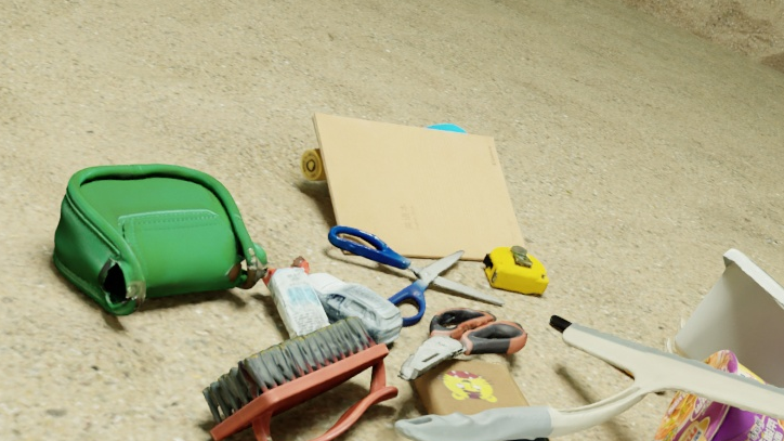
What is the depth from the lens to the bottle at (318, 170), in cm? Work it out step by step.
Edges: (300, 167), (466, 133)
Real span across the line of sight ≈ 17.4 cm
Apparent span = √((466 - 300)² + (167 - 133)²) = 169 px
Focal length ≈ 990 px
Distance = focal length × real span / apparent span = 990 × 17.4 / 169 = 101.9 cm
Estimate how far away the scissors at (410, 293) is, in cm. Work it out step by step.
Edges: (328, 233), (502, 304)
Real span across the line of sight ≈ 16.6 cm
Apparent span = √((502 - 328)² + (304 - 233)²) = 188 px
Distance = focal length × real span / apparent span = 990 × 16.6 / 188 = 87.4 cm
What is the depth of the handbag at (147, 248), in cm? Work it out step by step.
Edges: (53, 252), (265, 252)
Real span across the line of sight ≈ 15.6 cm
Apparent span = 265 - 53 = 212 px
Distance = focal length × real span / apparent span = 990 × 15.6 / 212 = 72.8 cm
